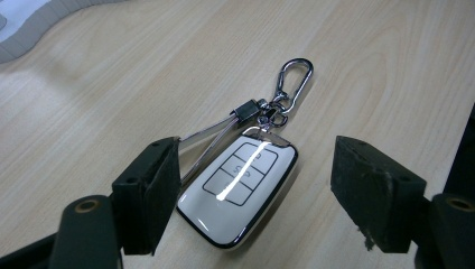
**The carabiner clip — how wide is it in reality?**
Looks like 1.8 cm.

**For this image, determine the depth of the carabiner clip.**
15.7 cm or so.

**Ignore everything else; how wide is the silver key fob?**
I'd estimate 3.7 cm.

